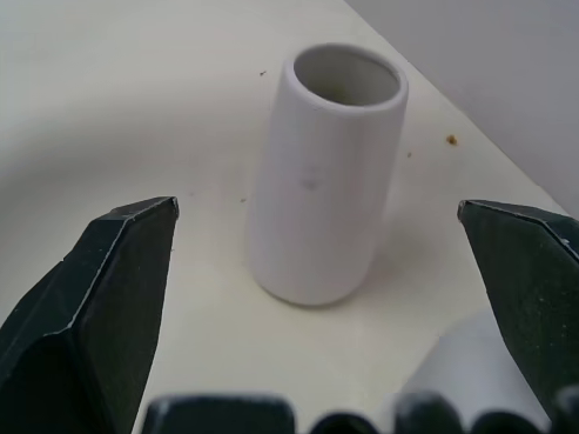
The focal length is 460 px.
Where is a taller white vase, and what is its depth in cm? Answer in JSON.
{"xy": [337, 119], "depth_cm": 19.9}
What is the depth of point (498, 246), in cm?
8.8
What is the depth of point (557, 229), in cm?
7.4
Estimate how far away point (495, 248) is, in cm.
9.0
